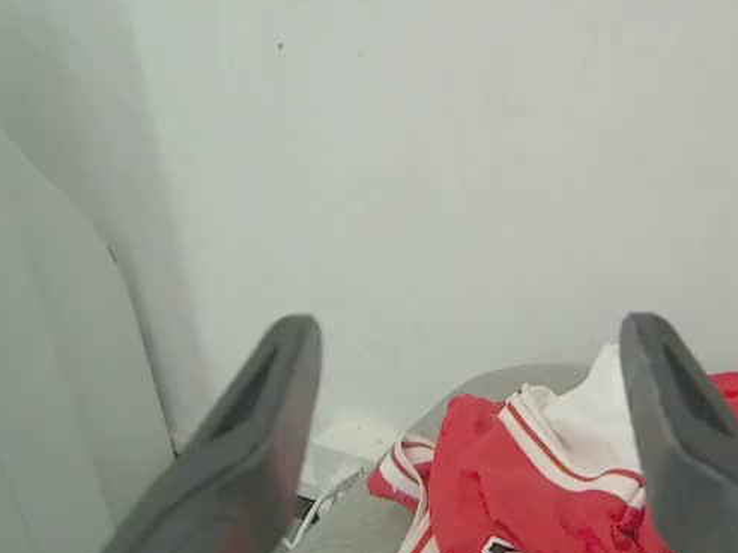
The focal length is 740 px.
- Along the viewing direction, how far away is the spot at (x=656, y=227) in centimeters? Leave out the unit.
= 57
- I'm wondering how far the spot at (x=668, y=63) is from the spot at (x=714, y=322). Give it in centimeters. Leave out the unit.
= 21
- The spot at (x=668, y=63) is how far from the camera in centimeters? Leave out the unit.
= 50
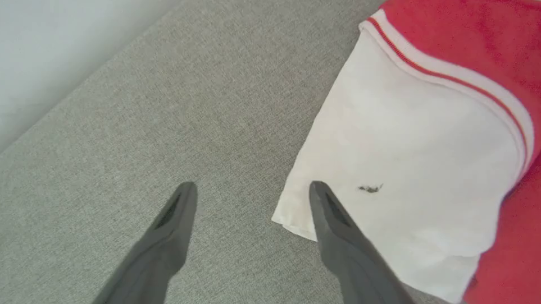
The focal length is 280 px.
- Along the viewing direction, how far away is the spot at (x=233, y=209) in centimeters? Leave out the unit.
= 18
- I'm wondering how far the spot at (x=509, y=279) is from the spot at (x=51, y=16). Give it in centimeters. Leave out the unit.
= 35
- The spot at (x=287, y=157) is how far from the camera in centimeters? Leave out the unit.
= 18
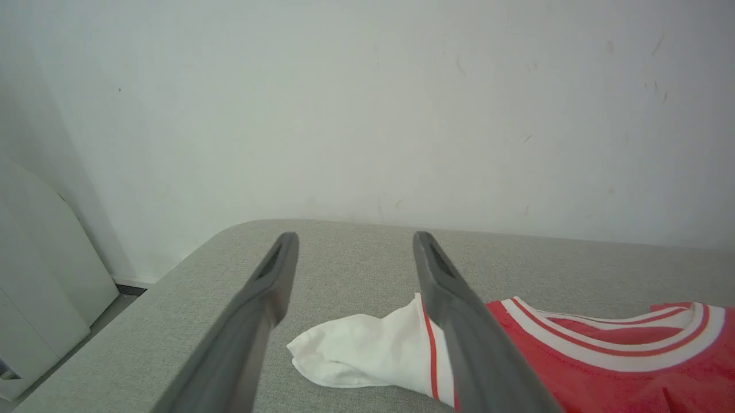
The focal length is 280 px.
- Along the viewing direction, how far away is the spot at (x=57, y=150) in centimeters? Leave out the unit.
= 67
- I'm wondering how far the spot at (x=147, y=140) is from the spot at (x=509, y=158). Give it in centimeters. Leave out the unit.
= 72
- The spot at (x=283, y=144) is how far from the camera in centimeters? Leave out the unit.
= 54
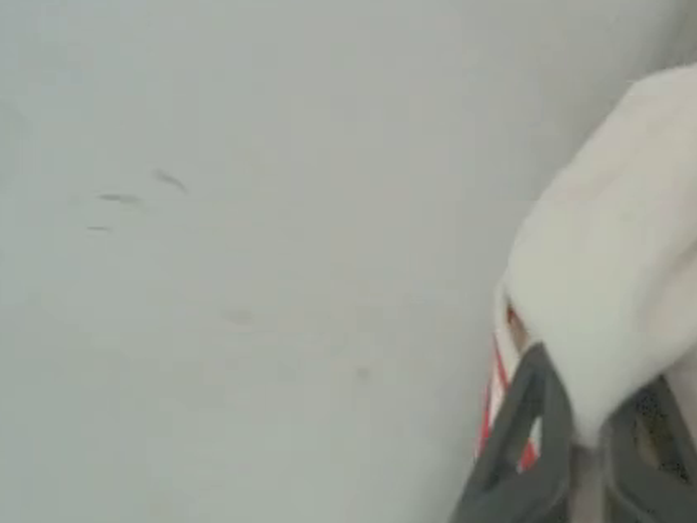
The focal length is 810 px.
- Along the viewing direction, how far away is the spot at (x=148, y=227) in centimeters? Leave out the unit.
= 36
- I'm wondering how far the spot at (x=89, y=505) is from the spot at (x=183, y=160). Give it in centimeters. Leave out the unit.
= 14
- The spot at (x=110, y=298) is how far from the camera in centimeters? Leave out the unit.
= 36
